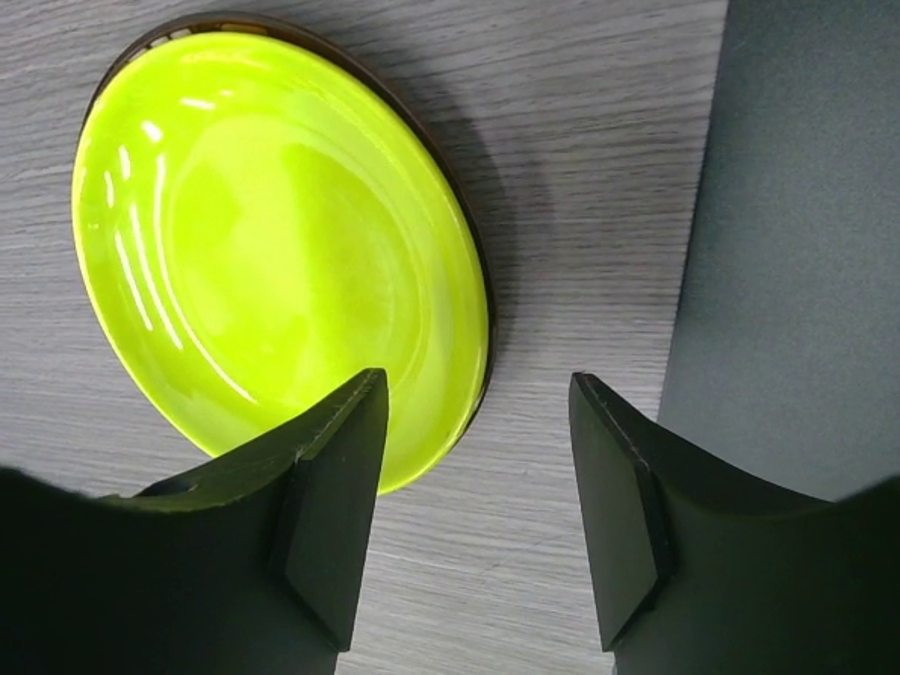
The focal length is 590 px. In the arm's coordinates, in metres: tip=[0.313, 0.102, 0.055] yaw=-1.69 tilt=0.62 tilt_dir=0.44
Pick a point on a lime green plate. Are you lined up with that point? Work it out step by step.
Lime green plate: at (257, 251)
Spot straight below the gripper: (501, 351)
Error right in the picture ≈ -0.090 m
Error up in the picture ≈ 0.016 m
Picture right, in the arm's axes = (cos(yaw), sin(yaw)) = (cos(-1.69), sin(-1.69)) = (-0.119, -0.993)
Picture up, in the arm's axes = (-sin(yaw), cos(yaw)) = (0.993, -0.119)
Move = error right * picture right + error up * picture up = -0.090 * (-0.119, -0.993) + 0.016 * (0.993, -0.119) = (0.027, 0.087) m
Goal = tip + move = (0.313, 0.102) + (0.027, 0.087) = (0.340, 0.189) m
Length of the move = sqrt(0.027^2 + 0.087^2) = 0.091 m
Lined up (within 0.02 m)? 0.091 >= 0.02, so no
